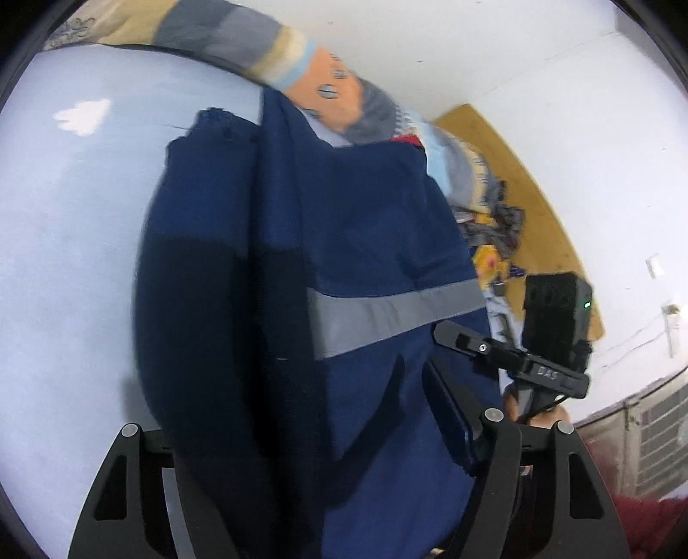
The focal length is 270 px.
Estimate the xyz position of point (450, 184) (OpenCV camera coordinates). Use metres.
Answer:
(0.270, -0.283, 0.616)

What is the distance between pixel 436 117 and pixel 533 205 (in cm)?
64.5

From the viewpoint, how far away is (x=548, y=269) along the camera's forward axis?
810 mm

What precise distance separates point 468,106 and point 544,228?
2.330 ft

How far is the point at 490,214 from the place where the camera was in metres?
0.758

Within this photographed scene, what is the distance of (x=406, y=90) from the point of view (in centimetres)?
87.7

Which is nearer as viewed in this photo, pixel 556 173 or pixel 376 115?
pixel 376 115

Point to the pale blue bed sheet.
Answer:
[64,214]

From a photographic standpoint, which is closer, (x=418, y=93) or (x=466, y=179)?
(x=466, y=179)

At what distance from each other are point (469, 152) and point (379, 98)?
15.30 inches

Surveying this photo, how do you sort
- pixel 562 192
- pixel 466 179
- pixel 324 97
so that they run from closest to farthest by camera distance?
1. pixel 324 97
2. pixel 466 179
3. pixel 562 192

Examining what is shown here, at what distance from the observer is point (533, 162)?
0.836 meters

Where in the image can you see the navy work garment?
(366, 267)

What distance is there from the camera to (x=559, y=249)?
2.555 ft

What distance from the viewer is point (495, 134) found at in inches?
36.00

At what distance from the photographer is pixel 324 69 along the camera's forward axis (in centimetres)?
32.2

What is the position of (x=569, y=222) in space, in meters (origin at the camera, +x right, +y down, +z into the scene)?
(0.903, -0.285, 0.766)

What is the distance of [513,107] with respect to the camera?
0.850 meters

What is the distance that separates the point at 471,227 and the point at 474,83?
32.16 inches
